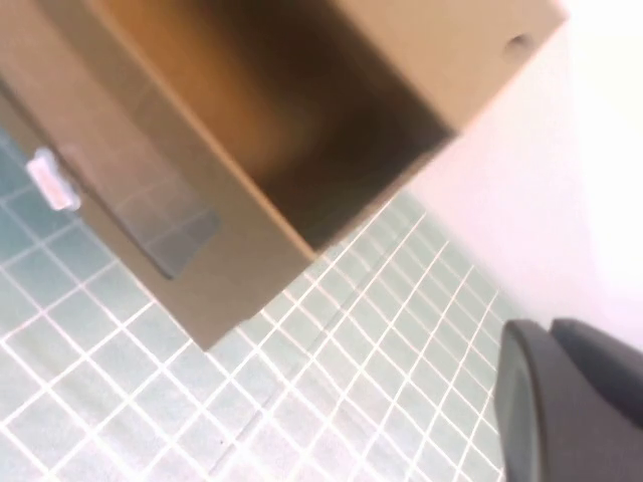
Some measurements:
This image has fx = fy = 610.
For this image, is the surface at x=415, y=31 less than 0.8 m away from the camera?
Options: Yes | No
Yes
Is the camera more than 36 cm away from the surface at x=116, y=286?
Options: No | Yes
Yes
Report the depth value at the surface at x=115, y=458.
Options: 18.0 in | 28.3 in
18.0 in
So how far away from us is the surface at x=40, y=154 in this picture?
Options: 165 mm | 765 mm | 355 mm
355 mm
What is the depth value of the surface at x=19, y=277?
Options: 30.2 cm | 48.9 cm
48.9 cm
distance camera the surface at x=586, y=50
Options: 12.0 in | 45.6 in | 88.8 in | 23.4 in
23.4 in
